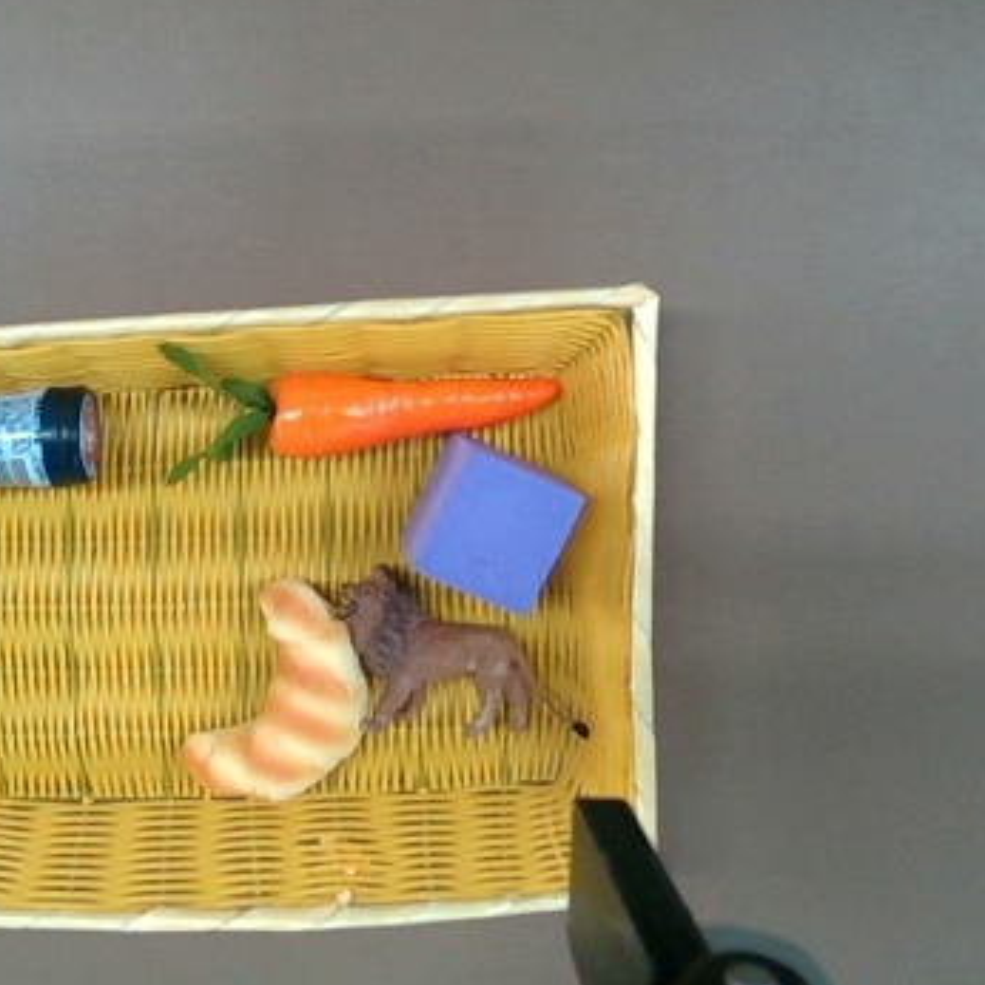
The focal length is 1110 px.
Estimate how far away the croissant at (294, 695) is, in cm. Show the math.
Physical size: about 10.2 cm
Edges: (246, 794), (335, 615)
Apparent size = sqrt((335 - 246)^2 + (794 - 615)^2) = 200 px
Distance from the camera = focal length * physical size / apparent size = 1110 * 10.2 / 200 = 56.6 cm
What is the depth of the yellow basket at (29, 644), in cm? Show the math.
Physical size: about 28.8 cm
Edges: (225, 314), (263, 925)
Apparent size = sqrt((263 - 225)^2 + (925 - 314)^2) = 612 px
Distance from the camera = focal length * physical size / apparent size = 1110 * 28.8 / 612 = 52.2 cm
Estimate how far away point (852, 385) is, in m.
0.549
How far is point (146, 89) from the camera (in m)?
0.542
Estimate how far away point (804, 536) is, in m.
0.557
